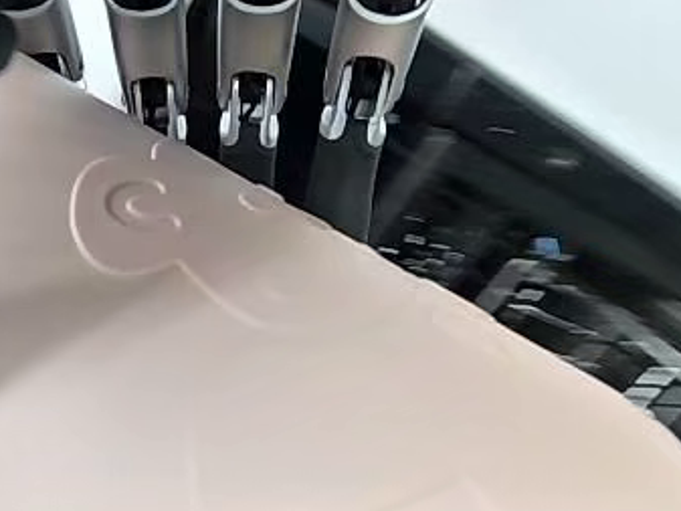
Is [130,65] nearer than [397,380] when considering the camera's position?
No

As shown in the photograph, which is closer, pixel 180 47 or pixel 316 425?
pixel 316 425

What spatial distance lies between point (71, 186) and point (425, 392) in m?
0.057

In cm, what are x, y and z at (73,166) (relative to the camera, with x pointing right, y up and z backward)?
(-3.8, 1.3, -8.7)

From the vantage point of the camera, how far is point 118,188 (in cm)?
8.7

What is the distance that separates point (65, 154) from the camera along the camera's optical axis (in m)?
0.087

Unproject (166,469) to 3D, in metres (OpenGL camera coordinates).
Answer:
(-0.020, -0.025, -0.074)

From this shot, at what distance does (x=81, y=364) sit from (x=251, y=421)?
0.022 meters

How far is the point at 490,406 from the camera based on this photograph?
9.5cm

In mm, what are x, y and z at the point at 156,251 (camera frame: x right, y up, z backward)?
(-25, 0, -85)

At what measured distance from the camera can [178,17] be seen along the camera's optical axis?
113 millimetres

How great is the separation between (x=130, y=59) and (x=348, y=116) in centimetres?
4.8

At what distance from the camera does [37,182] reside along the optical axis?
0.084m

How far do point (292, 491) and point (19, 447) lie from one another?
0.033 m

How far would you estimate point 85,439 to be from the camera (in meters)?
0.072

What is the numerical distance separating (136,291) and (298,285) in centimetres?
2.3

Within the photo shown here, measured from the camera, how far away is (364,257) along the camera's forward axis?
102 millimetres

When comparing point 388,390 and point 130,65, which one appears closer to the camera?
point 388,390

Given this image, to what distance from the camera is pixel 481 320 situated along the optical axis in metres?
0.106

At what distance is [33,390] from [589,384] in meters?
0.082

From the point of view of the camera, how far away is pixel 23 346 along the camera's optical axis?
7.3 cm
